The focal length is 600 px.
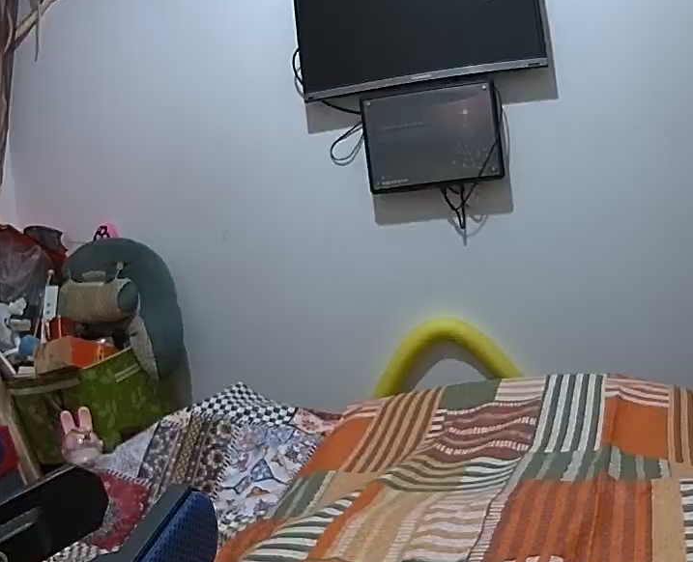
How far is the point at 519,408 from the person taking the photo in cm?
94.5

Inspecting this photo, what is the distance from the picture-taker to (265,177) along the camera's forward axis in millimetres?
1895

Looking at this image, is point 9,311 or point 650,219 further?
point 9,311

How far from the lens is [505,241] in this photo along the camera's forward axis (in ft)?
5.616

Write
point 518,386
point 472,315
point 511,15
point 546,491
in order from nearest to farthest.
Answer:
point 546,491, point 518,386, point 511,15, point 472,315

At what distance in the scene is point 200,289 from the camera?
2017mm

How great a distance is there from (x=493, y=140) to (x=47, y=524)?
5.307 ft

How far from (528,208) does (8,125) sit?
2.072 meters

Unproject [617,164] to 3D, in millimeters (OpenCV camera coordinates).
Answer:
(768, -352, 1583)

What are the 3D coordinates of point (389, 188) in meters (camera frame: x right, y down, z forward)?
(0.121, -0.267, 1.714)

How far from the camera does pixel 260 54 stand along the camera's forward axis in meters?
1.842

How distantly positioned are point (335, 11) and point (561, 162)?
814mm

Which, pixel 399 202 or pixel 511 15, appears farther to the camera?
pixel 399 202

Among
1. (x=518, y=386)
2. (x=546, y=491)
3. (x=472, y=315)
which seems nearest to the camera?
(x=546, y=491)

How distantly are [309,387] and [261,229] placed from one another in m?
0.540

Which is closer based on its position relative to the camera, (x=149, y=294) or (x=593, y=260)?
(x=593, y=260)

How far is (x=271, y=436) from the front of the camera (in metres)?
1.178

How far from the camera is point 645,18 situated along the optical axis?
148.9cm

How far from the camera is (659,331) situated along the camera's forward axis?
63.73 inches

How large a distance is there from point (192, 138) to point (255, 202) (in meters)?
0.327

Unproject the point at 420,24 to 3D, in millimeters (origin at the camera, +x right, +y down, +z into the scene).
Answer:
(189, -748, 1620)

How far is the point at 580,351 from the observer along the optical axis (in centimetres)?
169.7

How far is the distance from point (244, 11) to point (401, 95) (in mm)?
654
